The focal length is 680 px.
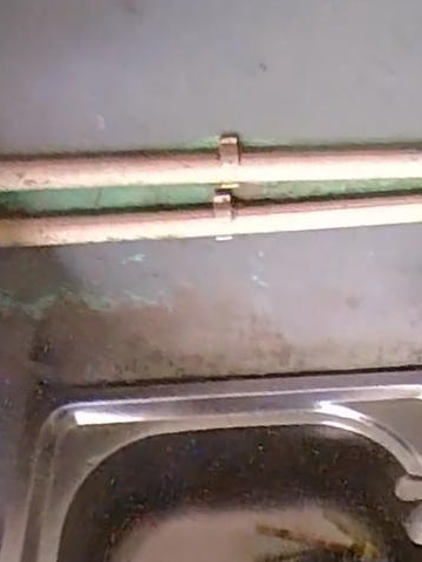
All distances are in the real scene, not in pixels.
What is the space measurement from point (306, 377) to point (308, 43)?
374mm

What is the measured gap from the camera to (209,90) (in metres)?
0.468

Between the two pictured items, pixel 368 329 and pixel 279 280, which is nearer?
pixel 279 280

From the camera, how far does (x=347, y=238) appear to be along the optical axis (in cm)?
54.0

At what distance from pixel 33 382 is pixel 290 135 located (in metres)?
0.367

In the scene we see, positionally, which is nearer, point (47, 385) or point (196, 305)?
point (196, 305)

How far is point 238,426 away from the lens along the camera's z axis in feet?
2.249

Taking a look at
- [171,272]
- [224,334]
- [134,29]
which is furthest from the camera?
[224,334]

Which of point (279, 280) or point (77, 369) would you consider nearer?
point (279, 280)

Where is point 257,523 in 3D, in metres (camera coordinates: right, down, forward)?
(0.051, 0.263, 0.764)

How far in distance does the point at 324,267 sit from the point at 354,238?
45mm

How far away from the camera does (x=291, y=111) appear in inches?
18.66

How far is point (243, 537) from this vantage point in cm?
76.6

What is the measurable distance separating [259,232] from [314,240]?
47 millimetres

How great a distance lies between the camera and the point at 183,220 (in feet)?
1.680

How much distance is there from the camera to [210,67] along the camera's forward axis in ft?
1.476

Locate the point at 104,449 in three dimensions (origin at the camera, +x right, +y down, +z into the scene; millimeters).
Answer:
(-104, 165, 693)

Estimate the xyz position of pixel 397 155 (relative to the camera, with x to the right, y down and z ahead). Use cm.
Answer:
(13.4, -9.0, 48.0)

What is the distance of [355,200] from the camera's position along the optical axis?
0.518 metres

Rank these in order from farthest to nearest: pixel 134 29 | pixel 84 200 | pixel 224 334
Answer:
pixel 224 334
pixel 84 200
pixel 134 29

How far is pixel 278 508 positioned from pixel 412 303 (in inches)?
11.12

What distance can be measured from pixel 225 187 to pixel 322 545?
17.47 inches

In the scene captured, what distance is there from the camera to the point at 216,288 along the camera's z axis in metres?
0.594
